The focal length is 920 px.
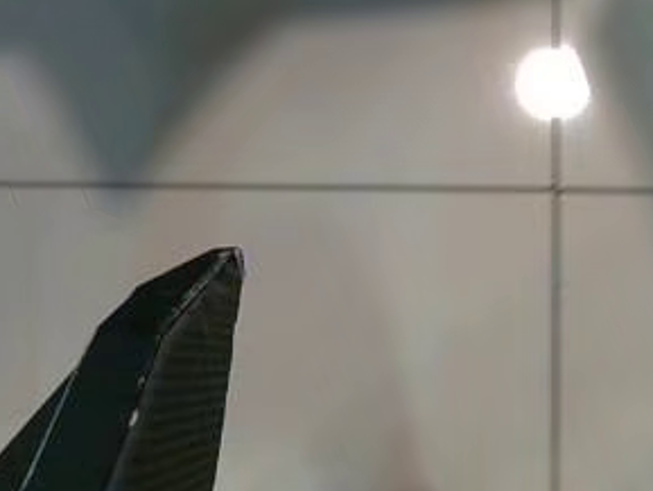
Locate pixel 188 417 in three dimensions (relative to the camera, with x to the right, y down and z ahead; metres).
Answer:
(-0.013, 0.017, 0.095)

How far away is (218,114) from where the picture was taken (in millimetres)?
821

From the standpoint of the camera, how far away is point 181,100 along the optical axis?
0.833m

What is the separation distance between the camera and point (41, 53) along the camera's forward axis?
87.3cm

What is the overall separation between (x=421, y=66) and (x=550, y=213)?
170 millimetres

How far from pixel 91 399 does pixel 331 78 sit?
73.0 cm

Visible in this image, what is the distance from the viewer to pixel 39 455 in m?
0.081

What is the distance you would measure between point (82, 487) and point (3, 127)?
84.6 cm

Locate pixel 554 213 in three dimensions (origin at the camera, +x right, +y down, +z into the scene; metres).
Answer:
(0.181, -0.025, 0.716)

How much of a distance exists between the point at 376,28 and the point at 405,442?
1.145 ft

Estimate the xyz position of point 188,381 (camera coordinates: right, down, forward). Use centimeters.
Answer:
(-1.3, 1.3, 9.5)

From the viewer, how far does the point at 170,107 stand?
0.834 metres

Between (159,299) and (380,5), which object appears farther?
(380,5)

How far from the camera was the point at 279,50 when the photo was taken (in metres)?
0.819

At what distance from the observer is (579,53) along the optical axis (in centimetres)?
73.3

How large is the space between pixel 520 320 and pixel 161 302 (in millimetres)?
634

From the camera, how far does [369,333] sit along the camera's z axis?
0.731 m

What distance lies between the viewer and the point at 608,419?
684mm

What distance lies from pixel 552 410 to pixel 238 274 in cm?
61.5
